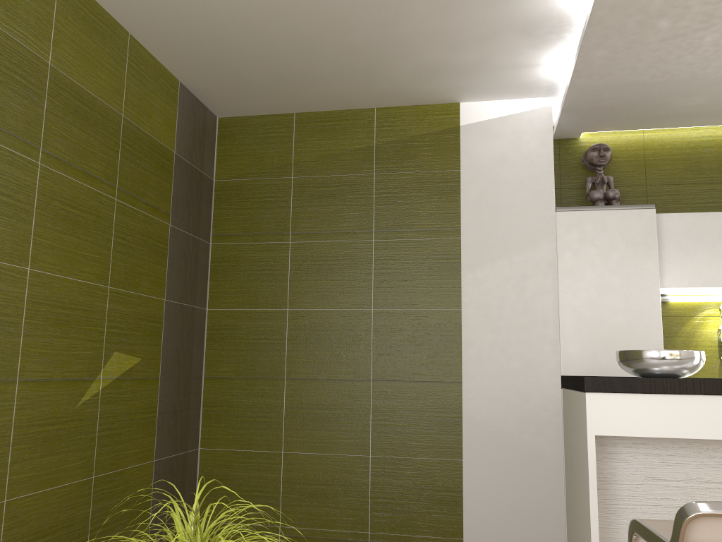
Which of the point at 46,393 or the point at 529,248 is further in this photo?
the point at 529,248

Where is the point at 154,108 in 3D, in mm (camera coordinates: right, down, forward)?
(-1087, -854, 3285)

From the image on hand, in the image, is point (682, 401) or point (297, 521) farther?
point (297, 521)

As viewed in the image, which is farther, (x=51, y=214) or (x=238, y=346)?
(x=238, y=346)

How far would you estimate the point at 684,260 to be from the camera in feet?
11.6

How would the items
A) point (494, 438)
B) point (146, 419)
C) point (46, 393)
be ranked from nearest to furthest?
point (46, 393) < point (146, 419) < point (494, 438)

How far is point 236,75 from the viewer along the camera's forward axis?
349 cm

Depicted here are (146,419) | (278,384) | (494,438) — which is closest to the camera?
(146,419)

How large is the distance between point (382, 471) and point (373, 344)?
0.71m

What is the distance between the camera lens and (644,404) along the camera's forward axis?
2.10 metres

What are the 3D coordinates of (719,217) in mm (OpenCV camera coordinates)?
(2029, -305, 3538)

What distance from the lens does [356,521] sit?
3.52 metres

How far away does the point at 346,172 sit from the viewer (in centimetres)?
386

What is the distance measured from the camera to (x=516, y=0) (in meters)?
2.74

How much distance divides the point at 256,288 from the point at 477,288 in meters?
1.34

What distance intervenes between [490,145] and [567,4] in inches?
41.5

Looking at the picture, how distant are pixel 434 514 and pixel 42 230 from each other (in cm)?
244

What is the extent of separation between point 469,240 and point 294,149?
125 centimetres

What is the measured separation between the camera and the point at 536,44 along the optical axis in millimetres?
3108

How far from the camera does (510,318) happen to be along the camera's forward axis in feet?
11.6

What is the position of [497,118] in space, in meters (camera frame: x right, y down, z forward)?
(0.81, -0.91, 3.73)

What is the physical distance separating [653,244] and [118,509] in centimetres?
307

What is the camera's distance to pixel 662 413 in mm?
2084
